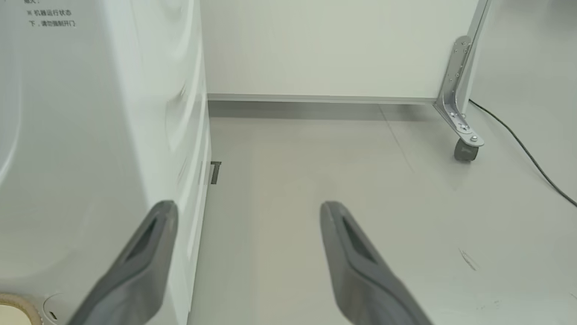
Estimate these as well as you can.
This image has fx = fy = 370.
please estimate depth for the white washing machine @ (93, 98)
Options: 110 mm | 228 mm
228 mm
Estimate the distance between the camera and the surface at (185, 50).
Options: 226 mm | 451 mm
451 mm
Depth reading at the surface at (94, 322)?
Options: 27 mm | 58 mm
58 mm
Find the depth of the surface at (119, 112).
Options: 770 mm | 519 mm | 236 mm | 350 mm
236 mm
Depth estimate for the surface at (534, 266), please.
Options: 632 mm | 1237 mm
632 mm
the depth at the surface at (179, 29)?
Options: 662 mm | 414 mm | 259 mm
414 mm
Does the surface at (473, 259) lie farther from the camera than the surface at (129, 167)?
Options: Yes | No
Yes
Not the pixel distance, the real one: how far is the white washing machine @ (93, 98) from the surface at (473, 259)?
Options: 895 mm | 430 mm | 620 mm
620 mm
